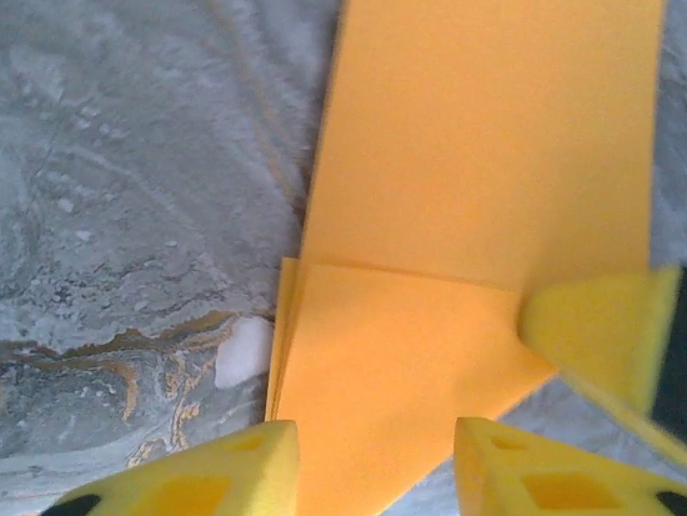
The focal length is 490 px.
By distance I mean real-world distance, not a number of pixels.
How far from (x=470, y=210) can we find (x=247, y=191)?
0.062 meters

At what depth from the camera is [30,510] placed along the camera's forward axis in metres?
0.109

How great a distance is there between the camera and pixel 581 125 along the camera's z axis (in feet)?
0.493

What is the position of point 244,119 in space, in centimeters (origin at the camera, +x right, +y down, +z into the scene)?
(-2.3, -3.2, 11.6)

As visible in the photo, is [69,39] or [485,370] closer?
[69,39]

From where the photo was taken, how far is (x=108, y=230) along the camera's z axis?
107 mm

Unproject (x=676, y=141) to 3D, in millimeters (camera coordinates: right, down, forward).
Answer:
(133, -47, 188)

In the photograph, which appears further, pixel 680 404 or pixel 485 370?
pixel 485 370

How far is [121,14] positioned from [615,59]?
0.474ft

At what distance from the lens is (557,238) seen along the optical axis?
5.82 inches

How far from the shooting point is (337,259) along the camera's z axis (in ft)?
0.420

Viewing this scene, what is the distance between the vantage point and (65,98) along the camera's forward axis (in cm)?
10.0

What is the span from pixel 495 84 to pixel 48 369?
133 millimetres

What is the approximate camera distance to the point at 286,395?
0.128 m

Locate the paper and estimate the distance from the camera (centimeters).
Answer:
(486,161), 13.9 centimeters

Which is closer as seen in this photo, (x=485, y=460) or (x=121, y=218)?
(x=485, y=460)

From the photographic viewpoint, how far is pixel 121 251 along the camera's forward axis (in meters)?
0.109

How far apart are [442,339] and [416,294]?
0.050 feet
